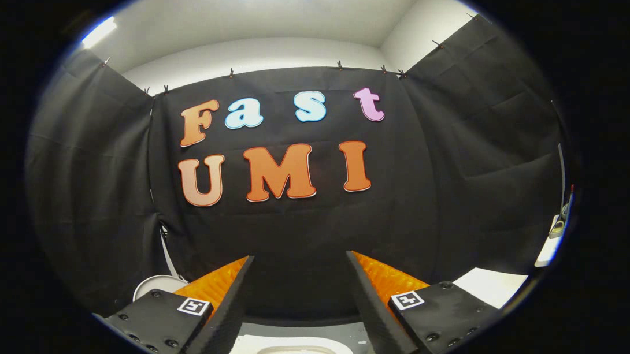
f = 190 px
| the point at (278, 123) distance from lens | 112 cm |
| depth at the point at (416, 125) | 117 cm |
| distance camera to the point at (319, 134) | 112 cm |
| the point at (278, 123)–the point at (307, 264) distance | 100 cm |
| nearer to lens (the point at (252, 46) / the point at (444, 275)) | the point at (444, 275) |
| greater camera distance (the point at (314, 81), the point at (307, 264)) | the point at (314, 81) |
